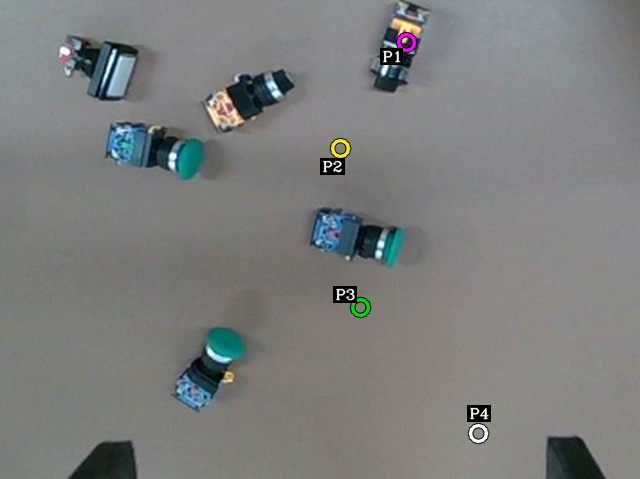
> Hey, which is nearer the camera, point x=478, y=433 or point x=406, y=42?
Point x=406, y=42
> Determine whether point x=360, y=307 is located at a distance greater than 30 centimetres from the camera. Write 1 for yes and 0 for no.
1
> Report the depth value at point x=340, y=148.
~63.2 centimetres
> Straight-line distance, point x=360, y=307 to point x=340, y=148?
~15.2 centimetres
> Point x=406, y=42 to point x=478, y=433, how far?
~38.1 centimetres
